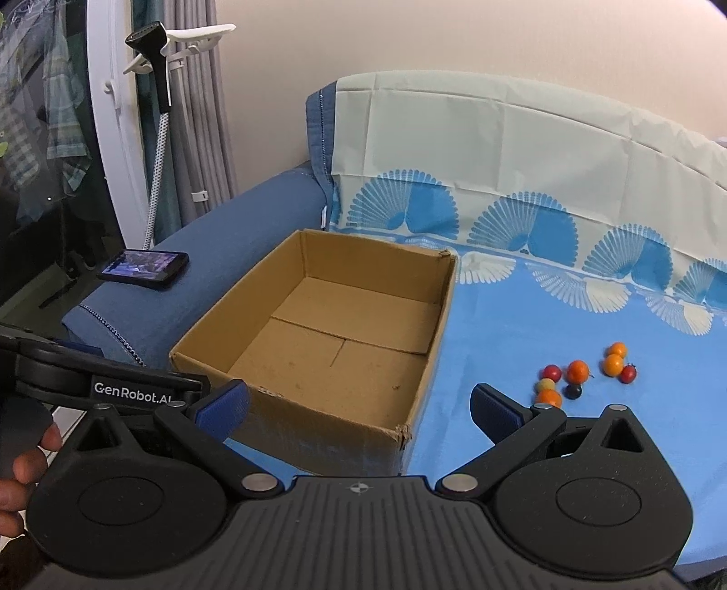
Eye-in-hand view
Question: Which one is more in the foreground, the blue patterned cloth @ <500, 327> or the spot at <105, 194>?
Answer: blue patterned cloth @ <500, 327>

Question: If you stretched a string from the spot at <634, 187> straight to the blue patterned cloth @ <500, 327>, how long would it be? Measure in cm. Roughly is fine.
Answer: 49

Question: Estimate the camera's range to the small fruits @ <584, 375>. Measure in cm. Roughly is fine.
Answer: 43

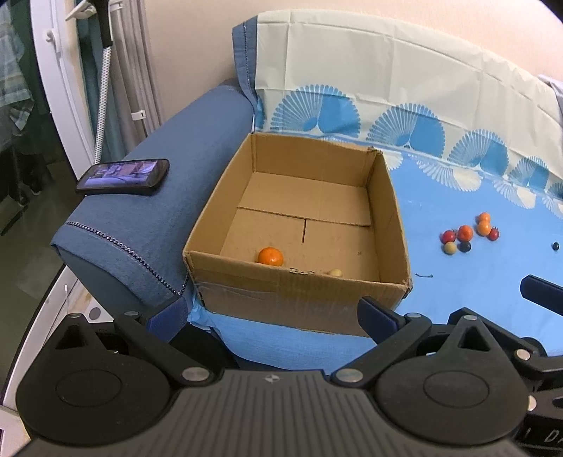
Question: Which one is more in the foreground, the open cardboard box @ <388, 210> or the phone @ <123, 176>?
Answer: phone

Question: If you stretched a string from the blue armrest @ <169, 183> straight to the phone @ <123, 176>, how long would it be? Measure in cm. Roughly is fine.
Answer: 7

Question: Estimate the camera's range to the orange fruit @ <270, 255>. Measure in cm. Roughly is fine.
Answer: 39

